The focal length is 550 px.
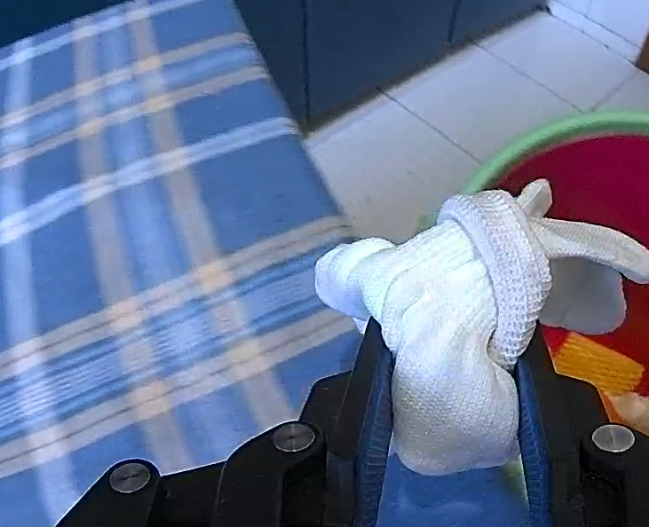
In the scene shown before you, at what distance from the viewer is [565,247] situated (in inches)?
4.25

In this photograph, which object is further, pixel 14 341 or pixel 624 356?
pixel 624 356

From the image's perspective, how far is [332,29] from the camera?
846 millimetres

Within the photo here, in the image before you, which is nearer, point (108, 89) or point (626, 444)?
point (626, 444)

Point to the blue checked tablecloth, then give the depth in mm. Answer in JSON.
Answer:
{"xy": [28, 260], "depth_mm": 222}

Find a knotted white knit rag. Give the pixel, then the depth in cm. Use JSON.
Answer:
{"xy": [463, 322], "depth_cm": 9.9}

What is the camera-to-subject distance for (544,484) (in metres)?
0.071

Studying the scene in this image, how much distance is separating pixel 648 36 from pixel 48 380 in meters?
1.326

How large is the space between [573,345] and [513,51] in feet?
3.094

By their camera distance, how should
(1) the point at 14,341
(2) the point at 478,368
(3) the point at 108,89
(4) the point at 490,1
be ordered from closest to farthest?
(2) the point at 478,368
(1) the point at 14,341
(3) the point at 108,89
(4) the point at 490,1

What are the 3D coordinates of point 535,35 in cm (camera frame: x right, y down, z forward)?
(50.5, -56.2, 118.8)

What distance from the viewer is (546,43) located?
3.833ft

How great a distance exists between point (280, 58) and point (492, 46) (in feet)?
1.976

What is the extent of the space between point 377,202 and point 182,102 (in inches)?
26.88

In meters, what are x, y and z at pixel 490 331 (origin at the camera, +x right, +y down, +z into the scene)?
(0.031, 0.013, 0.099)

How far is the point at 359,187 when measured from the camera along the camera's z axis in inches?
37.46

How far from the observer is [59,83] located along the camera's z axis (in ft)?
0.946

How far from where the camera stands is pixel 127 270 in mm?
218

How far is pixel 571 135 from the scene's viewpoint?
0.891 feet
